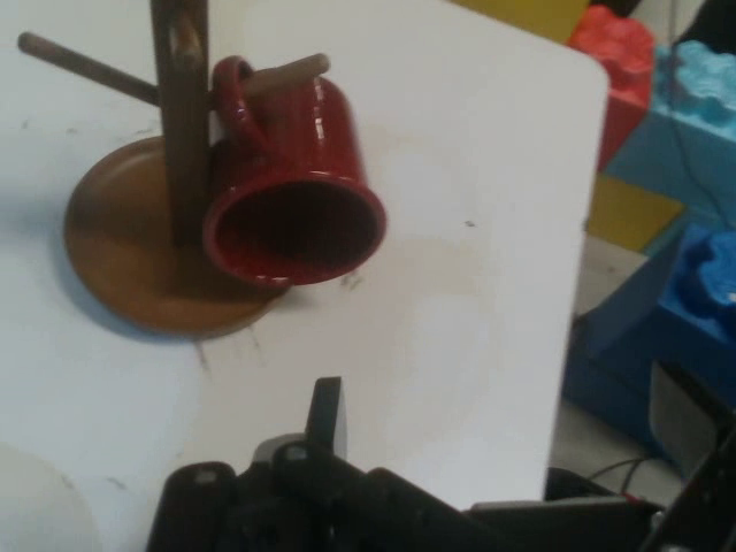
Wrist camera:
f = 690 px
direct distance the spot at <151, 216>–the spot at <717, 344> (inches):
24.9
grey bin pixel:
grey bin not visible
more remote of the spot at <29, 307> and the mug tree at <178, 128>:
spot at <29, 307>
